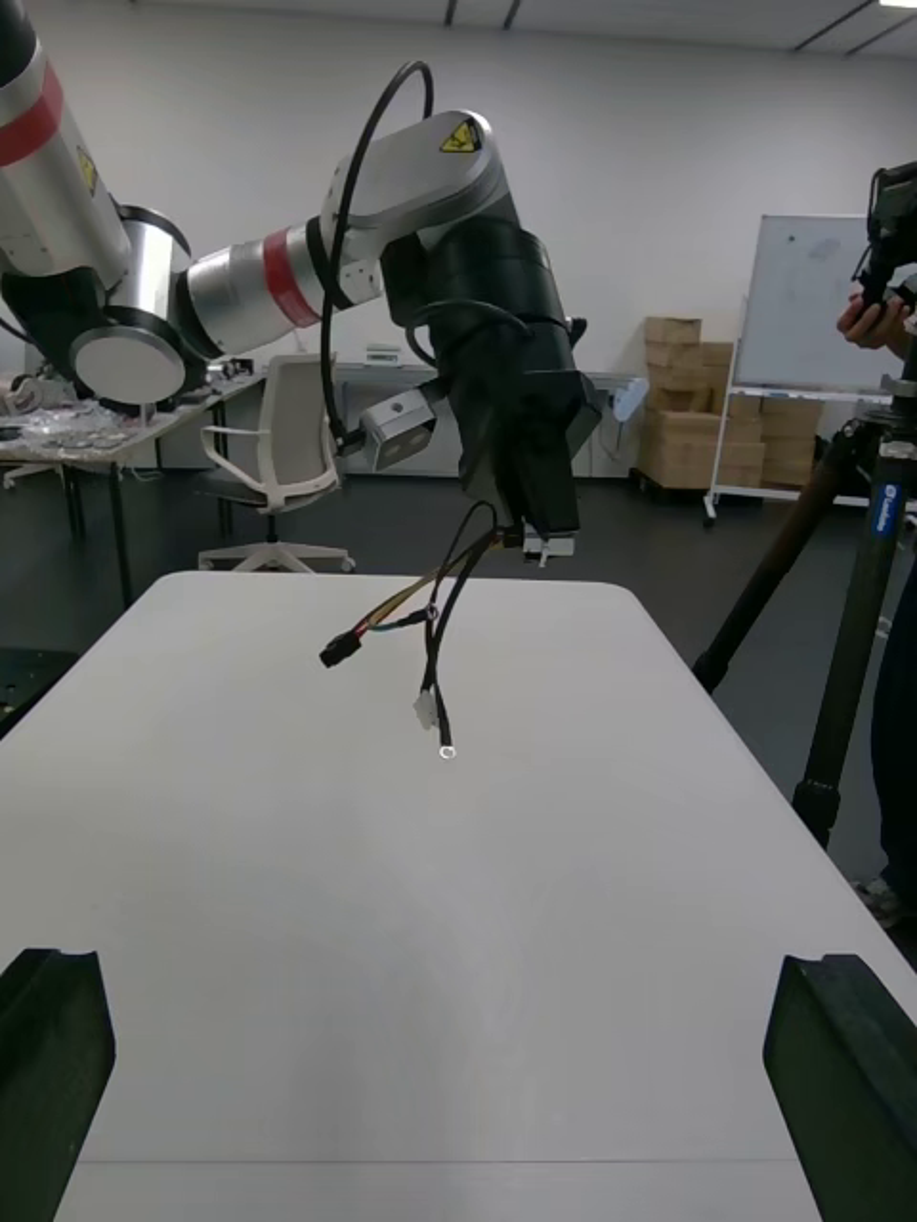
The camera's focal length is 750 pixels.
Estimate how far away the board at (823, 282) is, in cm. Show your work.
Actual size ~ 92.0 cm
Edges: (816, 388), (828, 217)
Apparent size = sqrt((828 - 816)**2 + (388 - 217)**2) = 171 px
Distance = focal length * actual size / apparent size = 750 * 92.0 / 171 = 403.5 cm
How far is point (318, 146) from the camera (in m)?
4.70
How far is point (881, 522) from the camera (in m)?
0.90
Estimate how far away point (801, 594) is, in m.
3.60
